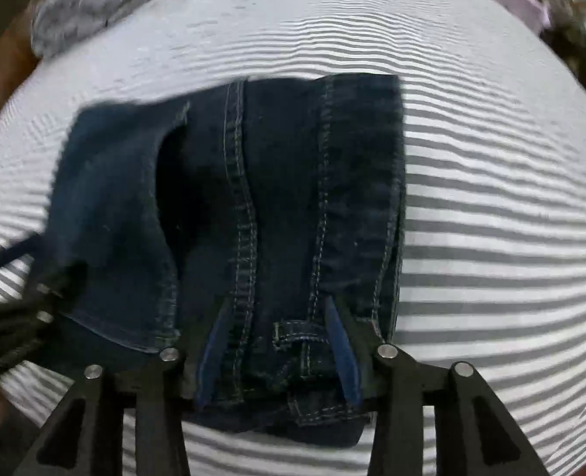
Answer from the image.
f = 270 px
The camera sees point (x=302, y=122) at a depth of 139 mm.
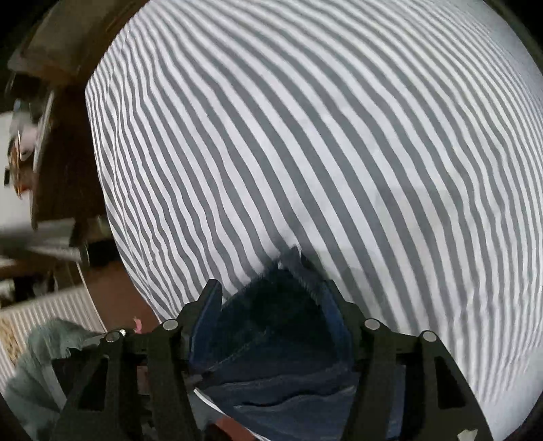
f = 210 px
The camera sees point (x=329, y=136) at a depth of 156 mm.
